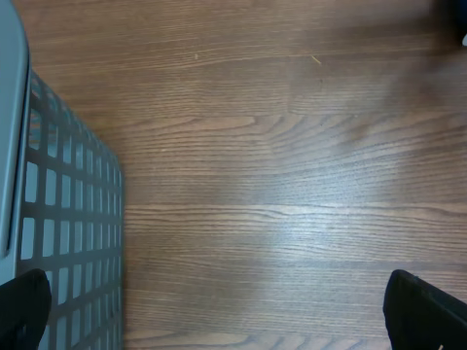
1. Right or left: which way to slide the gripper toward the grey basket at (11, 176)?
left
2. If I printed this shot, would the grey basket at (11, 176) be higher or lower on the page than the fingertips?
higher
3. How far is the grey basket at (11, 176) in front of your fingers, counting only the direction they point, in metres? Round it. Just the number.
0.07
